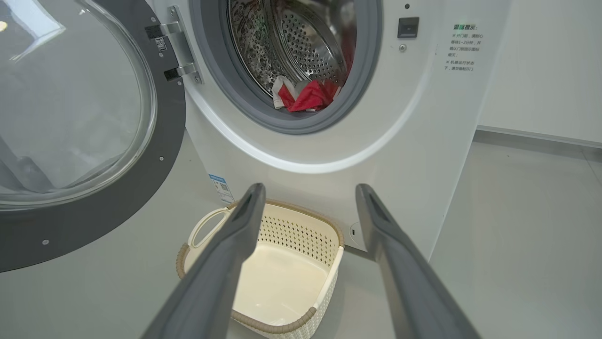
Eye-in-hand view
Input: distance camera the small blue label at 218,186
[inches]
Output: roughly 26.0 inches
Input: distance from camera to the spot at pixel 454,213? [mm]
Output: roughly 633 millimetres
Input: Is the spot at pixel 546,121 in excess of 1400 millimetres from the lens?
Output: no
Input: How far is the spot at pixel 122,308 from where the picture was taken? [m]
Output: roughly 0.522 metres
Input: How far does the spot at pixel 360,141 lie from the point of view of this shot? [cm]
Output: roughly 38.4 centimetres
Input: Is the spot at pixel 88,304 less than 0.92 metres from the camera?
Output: yes
